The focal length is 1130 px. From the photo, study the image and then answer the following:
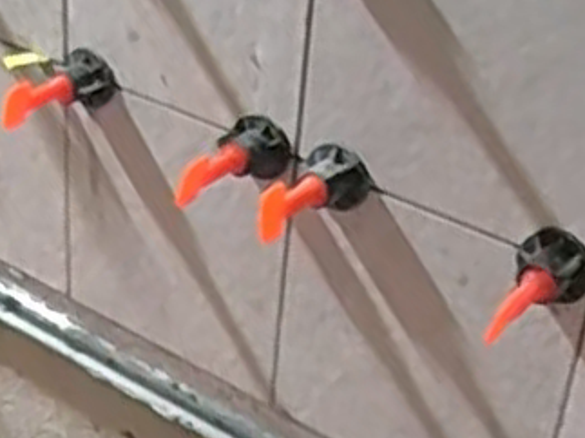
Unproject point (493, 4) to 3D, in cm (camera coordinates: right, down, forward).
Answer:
(7.9, -8.4, 43.7)

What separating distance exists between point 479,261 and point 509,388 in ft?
0.197

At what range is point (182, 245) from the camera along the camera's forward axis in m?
0.600

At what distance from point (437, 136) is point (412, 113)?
0.015 m

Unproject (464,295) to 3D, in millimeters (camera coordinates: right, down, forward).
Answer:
(76, 34, 500)

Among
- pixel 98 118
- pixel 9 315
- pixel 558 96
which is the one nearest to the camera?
pixel 558 96

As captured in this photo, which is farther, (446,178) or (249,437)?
(249,437)

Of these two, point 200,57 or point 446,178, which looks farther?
point 200,57

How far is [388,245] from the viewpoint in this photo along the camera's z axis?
1.691 ft

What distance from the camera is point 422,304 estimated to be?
51.6 cm

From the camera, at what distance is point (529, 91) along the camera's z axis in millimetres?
443

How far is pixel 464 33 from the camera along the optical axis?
0.449m

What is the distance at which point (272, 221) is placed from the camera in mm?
480

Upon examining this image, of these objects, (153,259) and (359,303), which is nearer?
(359,303)

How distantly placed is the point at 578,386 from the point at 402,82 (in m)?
0.150

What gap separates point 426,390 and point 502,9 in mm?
191

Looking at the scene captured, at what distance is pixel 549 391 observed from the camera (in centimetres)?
48.8

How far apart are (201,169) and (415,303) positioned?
0.115 metres

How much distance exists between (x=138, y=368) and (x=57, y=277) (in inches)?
2.90

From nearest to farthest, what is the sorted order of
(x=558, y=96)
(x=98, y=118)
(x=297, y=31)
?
(x=558, y=96)
(x=297, y=31)
(x=98, y=118)

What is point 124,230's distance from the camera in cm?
62.2

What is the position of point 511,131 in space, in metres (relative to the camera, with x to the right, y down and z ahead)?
(0.089, -0.036, 0.455)

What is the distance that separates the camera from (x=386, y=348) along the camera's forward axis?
0.540m
